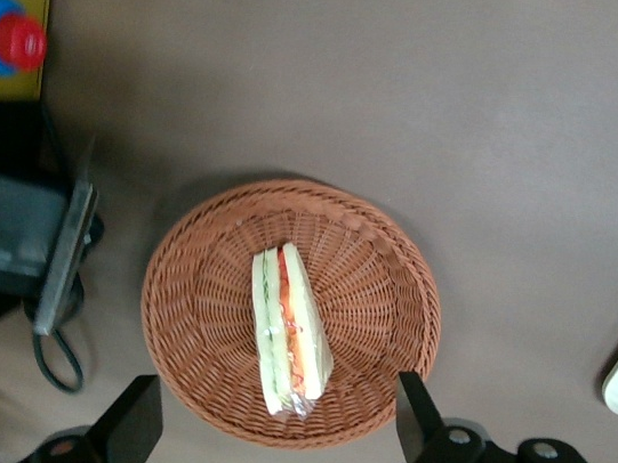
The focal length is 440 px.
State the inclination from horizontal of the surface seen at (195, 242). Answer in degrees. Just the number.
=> 62
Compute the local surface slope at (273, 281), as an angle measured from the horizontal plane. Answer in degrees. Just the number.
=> 50
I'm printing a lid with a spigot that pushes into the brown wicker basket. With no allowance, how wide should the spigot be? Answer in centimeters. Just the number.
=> 27.3
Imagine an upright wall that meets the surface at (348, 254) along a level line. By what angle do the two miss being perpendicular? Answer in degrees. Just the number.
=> 5
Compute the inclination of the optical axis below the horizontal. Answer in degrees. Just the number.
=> 73
